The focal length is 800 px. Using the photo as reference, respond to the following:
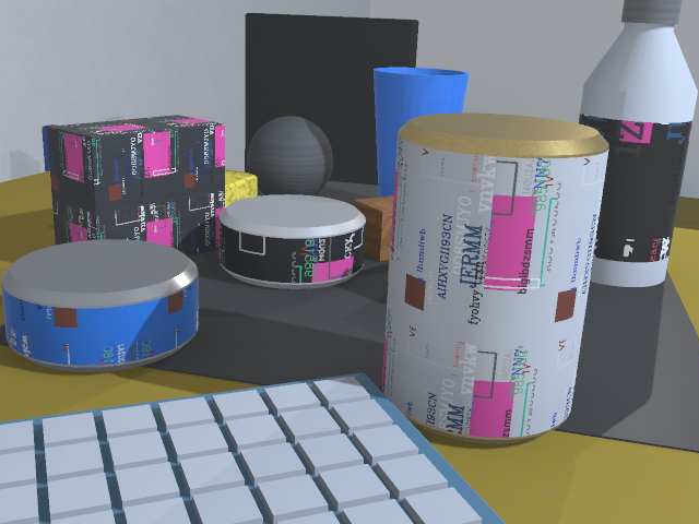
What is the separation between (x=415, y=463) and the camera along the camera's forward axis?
0.246 metres

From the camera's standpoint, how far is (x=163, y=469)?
0.772ft

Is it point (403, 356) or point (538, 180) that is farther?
point (403, 356)

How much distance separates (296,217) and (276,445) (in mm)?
211

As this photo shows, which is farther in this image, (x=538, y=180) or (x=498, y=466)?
(x=498, y=466)

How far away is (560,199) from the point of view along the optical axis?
0.262 metres

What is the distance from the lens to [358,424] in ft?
0.876

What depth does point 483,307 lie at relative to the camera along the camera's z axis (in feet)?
0.887

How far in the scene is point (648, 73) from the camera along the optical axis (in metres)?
0.434

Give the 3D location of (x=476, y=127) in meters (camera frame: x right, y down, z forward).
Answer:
(0.044, -0.047, 0.281)

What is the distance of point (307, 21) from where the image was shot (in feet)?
6.529

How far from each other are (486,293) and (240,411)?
0.303ft

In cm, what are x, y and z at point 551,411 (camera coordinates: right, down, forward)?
(7.2, 5.4, 29.0)

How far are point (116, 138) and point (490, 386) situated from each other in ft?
0.829

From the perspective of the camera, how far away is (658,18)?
435 millimetres

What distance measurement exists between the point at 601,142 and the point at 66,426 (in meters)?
0.201

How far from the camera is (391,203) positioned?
49.9 cm

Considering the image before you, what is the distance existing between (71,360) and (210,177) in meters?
0.185

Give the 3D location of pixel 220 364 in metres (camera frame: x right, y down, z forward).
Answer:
(-0.056, 0.044, 0.343)

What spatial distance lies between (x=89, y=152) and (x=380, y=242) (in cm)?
17.7
